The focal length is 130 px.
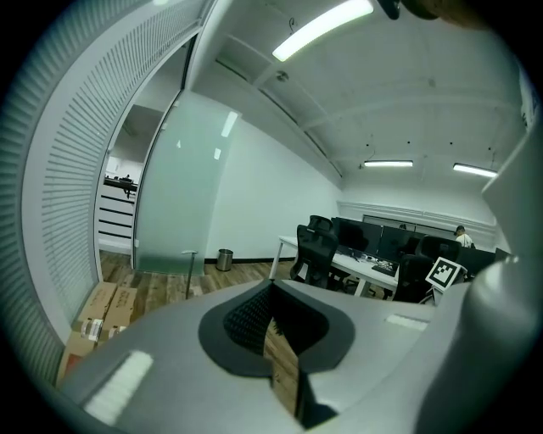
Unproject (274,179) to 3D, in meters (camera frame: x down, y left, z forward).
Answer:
(-0.757, -0.071, 2.483)

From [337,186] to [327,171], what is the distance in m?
0.83

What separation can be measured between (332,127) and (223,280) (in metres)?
3.99

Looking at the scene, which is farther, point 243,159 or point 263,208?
point 263,208

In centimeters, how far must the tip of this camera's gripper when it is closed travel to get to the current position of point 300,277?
128.8

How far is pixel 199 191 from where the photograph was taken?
56.41 inches

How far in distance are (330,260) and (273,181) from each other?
186.5 centimetres

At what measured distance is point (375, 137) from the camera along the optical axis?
7.584ft

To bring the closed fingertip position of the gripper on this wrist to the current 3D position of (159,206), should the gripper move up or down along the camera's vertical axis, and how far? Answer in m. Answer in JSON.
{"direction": "up", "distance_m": 0.175}

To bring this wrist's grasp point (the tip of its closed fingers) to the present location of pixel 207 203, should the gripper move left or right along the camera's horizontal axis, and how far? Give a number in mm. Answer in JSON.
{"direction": "left", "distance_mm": 810}

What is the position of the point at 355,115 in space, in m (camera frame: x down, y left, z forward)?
(-2.207, -1.825, 2.030)

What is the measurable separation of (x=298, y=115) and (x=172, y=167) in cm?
312.7

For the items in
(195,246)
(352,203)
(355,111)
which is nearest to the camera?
(195,246)

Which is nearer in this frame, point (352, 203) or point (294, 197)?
point (294, 197)

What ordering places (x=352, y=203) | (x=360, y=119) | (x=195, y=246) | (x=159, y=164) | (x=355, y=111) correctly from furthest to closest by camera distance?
(x=352, y=203)
(x=360, y=119)
(x=355, y=111)
(x=195, y=246)
(x=159, y=164)

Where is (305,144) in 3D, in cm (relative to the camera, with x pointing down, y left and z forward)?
(-192.1, -92.2, 303.9)

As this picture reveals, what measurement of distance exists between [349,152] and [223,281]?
175.68 inches

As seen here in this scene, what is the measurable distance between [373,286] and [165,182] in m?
4.06

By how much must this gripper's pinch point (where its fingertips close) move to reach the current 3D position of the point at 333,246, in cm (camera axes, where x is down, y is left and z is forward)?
(19.6, -52.8, 89.7)

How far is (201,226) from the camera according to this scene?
1.50 meters

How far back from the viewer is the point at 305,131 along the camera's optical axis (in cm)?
303.7

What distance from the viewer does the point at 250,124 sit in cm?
205.0

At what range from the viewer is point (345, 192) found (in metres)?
4.38

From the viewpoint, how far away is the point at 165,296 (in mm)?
921

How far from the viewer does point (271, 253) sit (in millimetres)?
2697

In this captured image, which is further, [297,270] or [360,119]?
[360,119]

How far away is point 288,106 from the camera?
250.1cm
